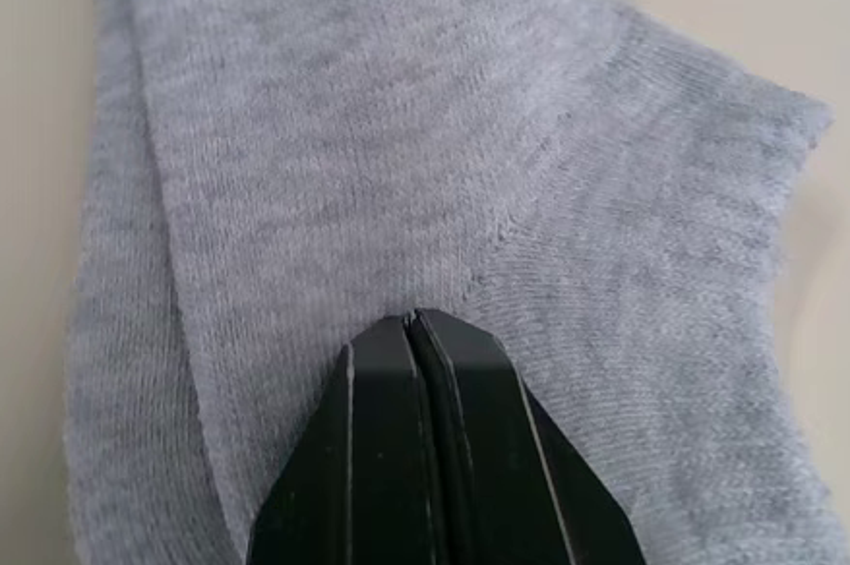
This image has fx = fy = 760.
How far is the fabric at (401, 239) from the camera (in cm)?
9.9
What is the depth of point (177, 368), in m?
0.091
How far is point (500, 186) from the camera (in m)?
0.103
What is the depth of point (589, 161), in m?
0.106
